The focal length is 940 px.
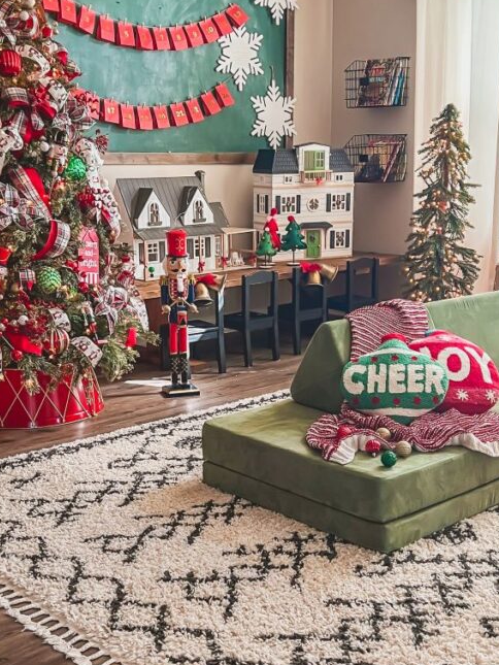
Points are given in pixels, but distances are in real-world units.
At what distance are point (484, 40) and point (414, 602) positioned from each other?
14.5ft

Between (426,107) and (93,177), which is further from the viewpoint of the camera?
(426,107)

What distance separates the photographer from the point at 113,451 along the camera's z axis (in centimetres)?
399

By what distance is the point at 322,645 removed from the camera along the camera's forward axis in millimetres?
2422

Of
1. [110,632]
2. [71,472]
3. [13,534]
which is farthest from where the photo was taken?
[71,472]

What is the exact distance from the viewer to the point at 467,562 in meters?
2.90

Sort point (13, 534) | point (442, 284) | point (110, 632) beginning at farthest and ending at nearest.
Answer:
point (442, 284) → point (13, 534) → point (110, 632)

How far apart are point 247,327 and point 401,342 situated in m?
2.23

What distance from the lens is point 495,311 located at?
13.6ft

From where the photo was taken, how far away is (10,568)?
9.50ft

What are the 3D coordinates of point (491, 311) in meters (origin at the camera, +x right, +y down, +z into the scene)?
(1.06, -0.09, 4.14)

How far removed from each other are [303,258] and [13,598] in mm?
3899

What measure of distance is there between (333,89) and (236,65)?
1074 millimetres

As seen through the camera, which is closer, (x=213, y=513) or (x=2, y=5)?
(x=213, y=513)

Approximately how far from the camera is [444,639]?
2.44m

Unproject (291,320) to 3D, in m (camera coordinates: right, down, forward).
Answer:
(0.27, -0.08, 6.13)

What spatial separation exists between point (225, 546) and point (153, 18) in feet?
12.7

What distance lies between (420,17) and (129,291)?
123 inches

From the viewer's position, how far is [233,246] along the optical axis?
6383mm

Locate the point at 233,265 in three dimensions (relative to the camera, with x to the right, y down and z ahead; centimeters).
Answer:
(-10, -42, 589)

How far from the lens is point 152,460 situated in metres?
3.88

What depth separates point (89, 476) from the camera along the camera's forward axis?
145 inches

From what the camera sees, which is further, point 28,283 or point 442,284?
point 442,284
